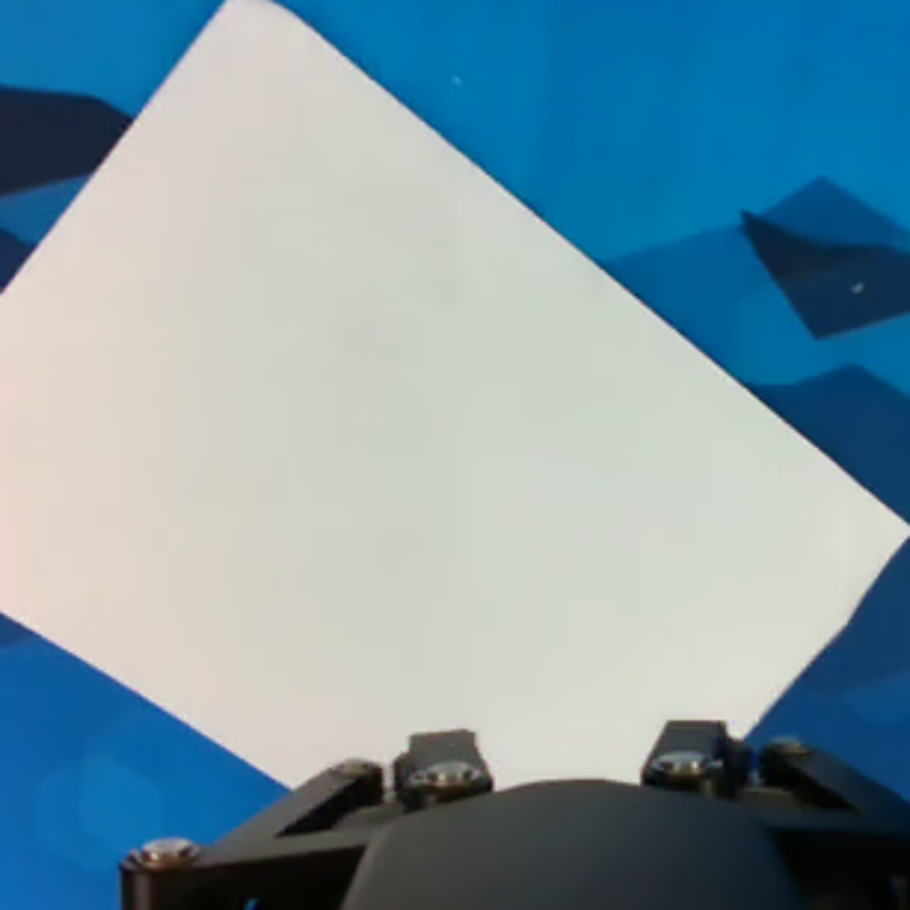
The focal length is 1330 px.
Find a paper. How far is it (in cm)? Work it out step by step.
Position in the image: (315, 449)
Opposite edges: (211, 732), (580, 254)
Apparent size = √((580 − 211)² + (732 − 254)²) = 604 px
Actual size ≈ 21.0 cm
Depth = focal length × actual size ÷ apparent size = 1330 × 21.0 ÷ 604 = 46.2 cm
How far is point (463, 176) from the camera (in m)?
0.434
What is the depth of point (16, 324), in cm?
42.3
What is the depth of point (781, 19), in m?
0.439
